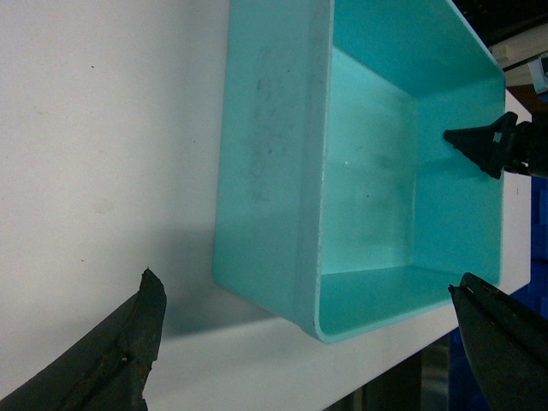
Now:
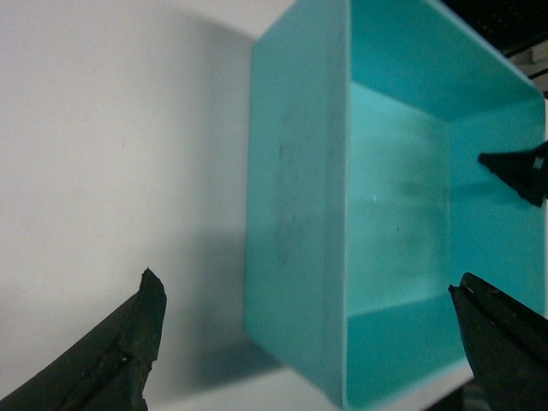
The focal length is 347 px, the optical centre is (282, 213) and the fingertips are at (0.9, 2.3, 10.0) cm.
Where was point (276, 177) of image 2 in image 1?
[253, 110]
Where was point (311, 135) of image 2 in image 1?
[290, 68]
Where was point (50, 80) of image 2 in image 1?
out of view
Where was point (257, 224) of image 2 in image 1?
[231, 164]
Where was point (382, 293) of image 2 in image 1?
[352, 256]
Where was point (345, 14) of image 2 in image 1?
out of view
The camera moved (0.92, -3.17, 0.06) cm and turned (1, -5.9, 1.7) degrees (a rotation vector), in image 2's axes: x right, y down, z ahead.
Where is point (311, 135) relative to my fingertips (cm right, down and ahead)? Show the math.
Match in image 1: (290, 68)
Lens distortion: small
Without the rotation = (290, 68) rotated by (-1, 5.9, -1.7) degrees = (322, 73)
Shift in y = 73 - 135 = -62 px
Pixels from centre = 73 - 213 = -140 px
Depth = (focal length * move down - pixels from centre * move ahead) / shift = (347 * (-3.17) - (-140) * 0.06) / (-62) = (-1099.99 - (-8.4)) / (-62) = -1091.59 / (-62) = 17.6 cm
Right of the camera = (x - centre x) * depth / focal length = (311 - 282) * 17.6 / 347 = 1.5 cm
Down from the camera = (y - centre y) * depth / focal length = (135 - 213) * 17.6 / 347 = -4.0 cm
Offset = (right, down, depth) - fingertips = (1.5, -4.0, 17.6) - (0.9, 2.3, 10.0) = (0.6, -6.3, 7.6) cm
If I closed now, would that point be between the fingertips? no
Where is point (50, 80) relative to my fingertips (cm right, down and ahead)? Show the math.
Match in image 1: out of view, so can't triangulate
Estimated depth ~ 17.4 cm
Right of the camera = (x - centre x) * depth / focal length = (50 - 282) * 17.4 / 347 = -11.6 cm
Down from the camera = (y - centre y) * depth / focal length = (80 - 213) * 17.4 / 347 = -6.7 cm
Offset = (right, down, depth) - fingertips = (-11.6, -6.7, 17.4) - (0.9, 2.3, 10.0) = (-12.5, -9.0, 7.4) cm
If I closed now, would that point be between the fingertips? no
